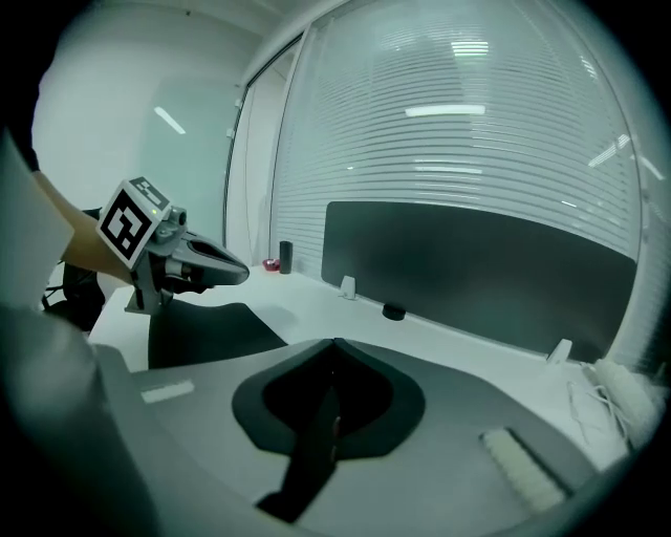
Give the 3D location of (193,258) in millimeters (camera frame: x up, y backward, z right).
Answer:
(3, -145, -160)

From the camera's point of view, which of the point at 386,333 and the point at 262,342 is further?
the point at 386,333

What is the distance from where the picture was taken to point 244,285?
420mm

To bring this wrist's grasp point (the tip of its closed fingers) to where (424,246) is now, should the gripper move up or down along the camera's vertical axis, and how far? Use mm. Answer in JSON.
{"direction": "up", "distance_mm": 81}

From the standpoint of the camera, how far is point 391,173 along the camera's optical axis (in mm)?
349

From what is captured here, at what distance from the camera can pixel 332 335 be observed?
266mm

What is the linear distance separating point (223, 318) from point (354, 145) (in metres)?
0.54

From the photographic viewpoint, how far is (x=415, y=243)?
30.5 cm

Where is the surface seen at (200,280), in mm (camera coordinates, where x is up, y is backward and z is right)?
(-23, -154, -159)

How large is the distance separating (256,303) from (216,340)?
0.14 m

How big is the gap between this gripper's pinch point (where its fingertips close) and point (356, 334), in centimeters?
19.2

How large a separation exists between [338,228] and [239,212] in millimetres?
1690

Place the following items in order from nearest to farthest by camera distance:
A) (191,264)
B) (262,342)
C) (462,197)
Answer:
1. (191,264)
2. (262,342)
3. (462,197)

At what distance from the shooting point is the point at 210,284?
165mm

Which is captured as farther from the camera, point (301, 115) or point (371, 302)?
point (301, 115)

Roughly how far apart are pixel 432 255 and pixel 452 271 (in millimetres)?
50

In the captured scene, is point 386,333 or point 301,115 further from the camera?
point 301,115

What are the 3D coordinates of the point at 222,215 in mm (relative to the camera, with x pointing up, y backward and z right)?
(427, -1281, -1055)

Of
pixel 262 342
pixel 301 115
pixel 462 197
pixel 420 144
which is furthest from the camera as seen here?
pixel 301 115

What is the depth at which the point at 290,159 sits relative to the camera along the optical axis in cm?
57.8

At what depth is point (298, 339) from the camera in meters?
0.24

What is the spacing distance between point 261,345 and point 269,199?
2.142 feet

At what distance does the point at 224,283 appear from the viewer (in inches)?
7.01

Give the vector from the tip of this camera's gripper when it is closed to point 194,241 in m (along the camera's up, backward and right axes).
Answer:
(0.080, -0.069, -0.186)

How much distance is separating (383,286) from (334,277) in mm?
145

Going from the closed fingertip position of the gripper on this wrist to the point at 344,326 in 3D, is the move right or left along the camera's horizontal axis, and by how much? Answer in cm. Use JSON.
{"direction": "right", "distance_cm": 2.5}

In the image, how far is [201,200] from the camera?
1.11m
